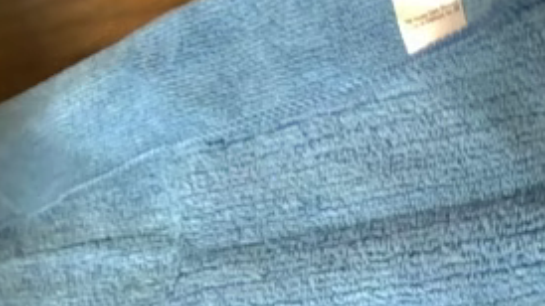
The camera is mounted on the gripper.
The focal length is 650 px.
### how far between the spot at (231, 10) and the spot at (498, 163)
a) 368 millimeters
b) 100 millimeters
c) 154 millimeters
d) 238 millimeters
b

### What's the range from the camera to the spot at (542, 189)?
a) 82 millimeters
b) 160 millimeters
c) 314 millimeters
b

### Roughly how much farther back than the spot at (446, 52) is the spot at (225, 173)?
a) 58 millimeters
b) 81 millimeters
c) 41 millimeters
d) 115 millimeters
c

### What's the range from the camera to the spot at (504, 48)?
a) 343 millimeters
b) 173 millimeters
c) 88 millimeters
b

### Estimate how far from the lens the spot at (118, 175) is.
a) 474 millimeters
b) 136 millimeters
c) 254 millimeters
c

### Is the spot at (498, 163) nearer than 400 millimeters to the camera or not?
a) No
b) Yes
b

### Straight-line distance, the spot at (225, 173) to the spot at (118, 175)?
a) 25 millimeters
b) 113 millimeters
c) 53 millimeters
c

